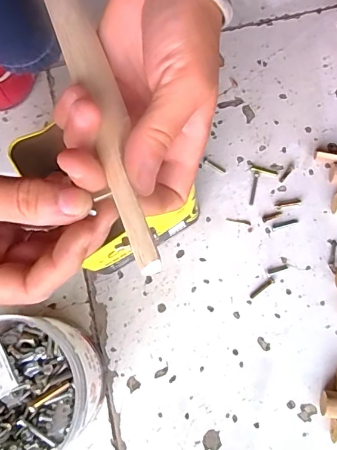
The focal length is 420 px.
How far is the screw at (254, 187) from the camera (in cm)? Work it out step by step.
Opposite edges: (256, 171), (252, 205)
Real size ≈ 3.3 cm
Size in pixels = √((256 - 252)² + (205 - 171)²) = 34 px
Depth = focal length × real size / size in pixels = 420 × 3.3 / 34 = 40.8 cm
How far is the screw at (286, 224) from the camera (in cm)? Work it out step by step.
Opposite edges: (271, 229), (298, 219)
Real size ≈ 2.7 cm
Size in pixels = √((298 - 271)² + (229 - 219)²) = 29 px
Depth = focal length × real size / size in pixels = 420 × 2.7 / 29 = 39.1 cm
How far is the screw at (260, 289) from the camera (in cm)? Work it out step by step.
Opposite edges: (249, 297), (273, 278)
Real size ≈ 2.8 cm
Size in pixels = √((273 - 249)² + (297 - 278)²) = 31 px
Depth = focal length × real size / size in pixels = 420 × 2.8 / 31 = 37.9 cm
